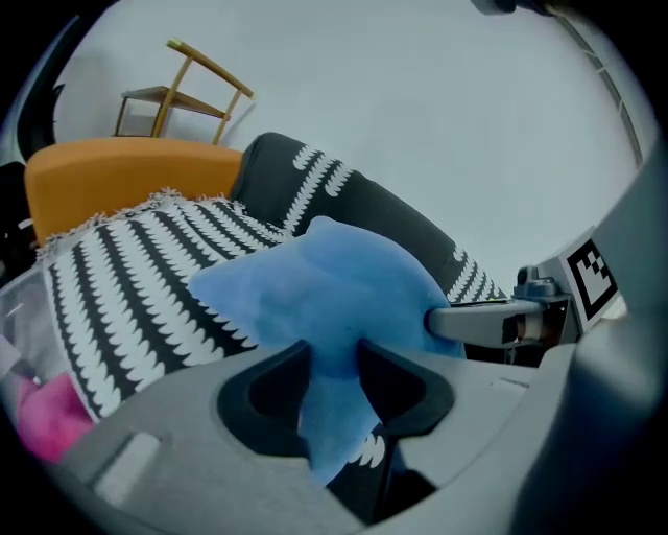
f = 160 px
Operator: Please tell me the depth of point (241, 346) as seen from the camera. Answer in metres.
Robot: 0.169 metres
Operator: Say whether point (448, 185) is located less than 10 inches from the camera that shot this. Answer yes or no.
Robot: no
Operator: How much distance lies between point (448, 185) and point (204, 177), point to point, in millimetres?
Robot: 727 millimetres
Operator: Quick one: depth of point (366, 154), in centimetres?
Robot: 43.3 centimetres
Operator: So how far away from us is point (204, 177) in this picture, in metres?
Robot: 0.319 metres
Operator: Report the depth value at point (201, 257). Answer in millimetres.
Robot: 228 millimetres
